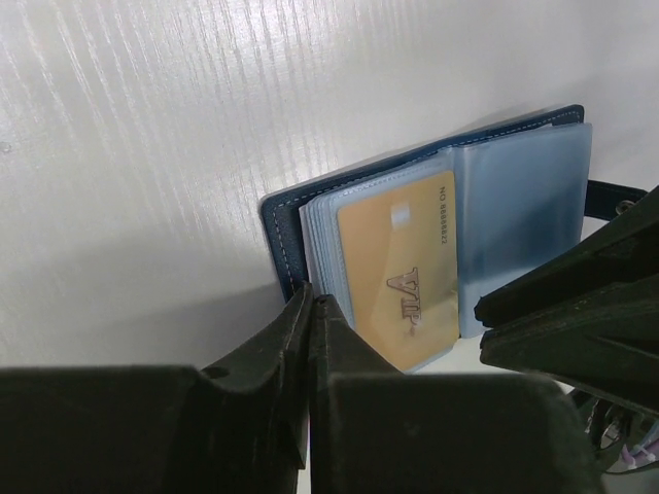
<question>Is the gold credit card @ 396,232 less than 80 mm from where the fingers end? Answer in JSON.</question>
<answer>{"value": true}</answer>
